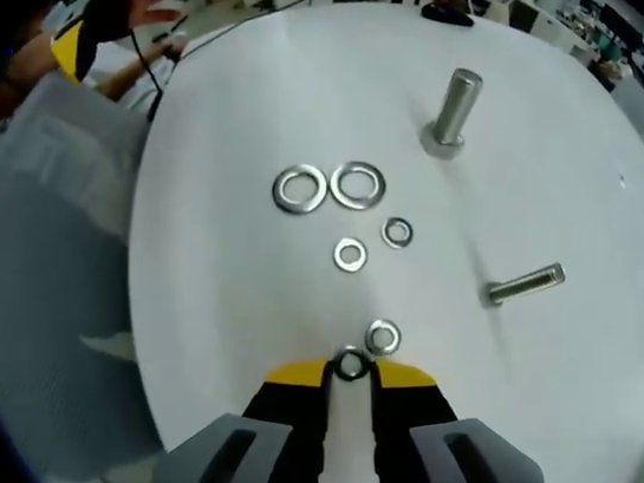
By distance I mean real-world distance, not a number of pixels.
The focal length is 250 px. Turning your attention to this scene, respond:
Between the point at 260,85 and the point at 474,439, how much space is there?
0.280 meters

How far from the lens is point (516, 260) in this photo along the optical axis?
0.126m

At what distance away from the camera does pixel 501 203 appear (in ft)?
0.462

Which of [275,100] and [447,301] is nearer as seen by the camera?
[447,301]

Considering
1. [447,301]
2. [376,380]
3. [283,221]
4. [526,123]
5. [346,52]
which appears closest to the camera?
[376,380]

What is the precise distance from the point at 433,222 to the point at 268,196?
10.3cm

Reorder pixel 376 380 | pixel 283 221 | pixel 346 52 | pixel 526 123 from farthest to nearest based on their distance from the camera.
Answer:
pixel 346 52, pixel 526 123, pixel 283 221, pixel 376 380

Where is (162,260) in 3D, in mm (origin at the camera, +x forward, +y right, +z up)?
(148, -111, -12)

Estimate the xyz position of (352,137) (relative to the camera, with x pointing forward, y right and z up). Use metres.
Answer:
(0.167, 0.021, 0.075)

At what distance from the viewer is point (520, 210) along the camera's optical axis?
0.138 meters

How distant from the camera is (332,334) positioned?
0.123m

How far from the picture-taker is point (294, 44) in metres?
0.234

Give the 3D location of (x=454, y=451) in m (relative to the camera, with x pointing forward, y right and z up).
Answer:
(0.040, 0.033, -0.054)

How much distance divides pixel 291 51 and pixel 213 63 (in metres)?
0.106

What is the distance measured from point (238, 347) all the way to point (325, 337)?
0.163 feet

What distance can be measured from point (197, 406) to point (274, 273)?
0.098 m

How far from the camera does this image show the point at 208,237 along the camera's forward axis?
0.149 m

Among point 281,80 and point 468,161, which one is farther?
point 281,80

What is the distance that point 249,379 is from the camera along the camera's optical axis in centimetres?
11.8

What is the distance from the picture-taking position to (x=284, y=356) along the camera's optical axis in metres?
0.122

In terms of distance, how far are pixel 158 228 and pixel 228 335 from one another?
0.319 ft

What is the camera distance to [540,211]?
0.447 feet

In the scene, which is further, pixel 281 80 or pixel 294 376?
pixel 281 80
